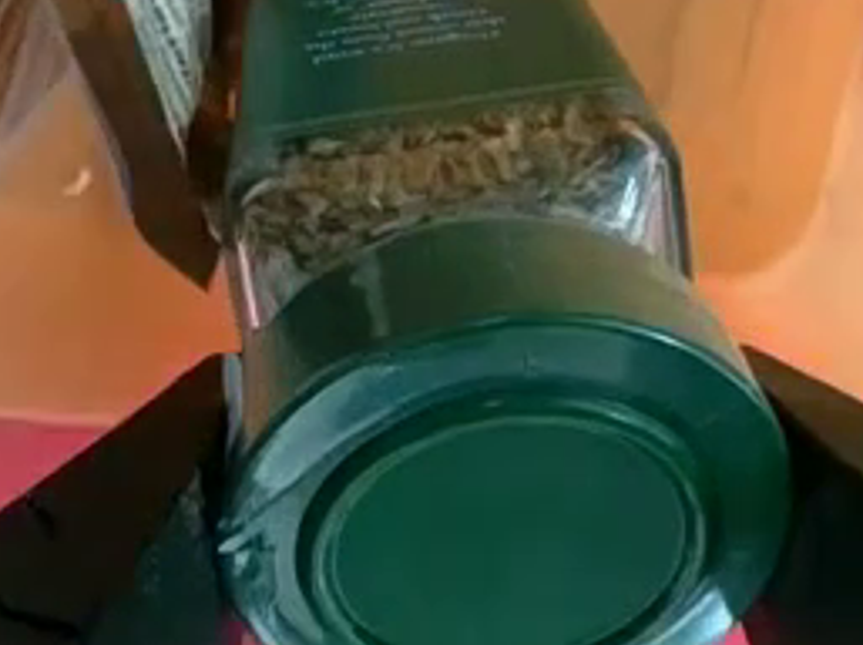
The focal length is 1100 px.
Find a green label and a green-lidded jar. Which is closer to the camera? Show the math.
Green label: pixel (421, 18), depth ~ 12.0 cm
Green-lidded jar: pixel (512, 495), depth ~ 8.2 cm
Compare the depths: 8.2 < 12.0
Closer: green-lidded jar
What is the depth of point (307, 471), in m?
0.079
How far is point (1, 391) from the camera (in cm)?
22.5
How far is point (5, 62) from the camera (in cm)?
11.8
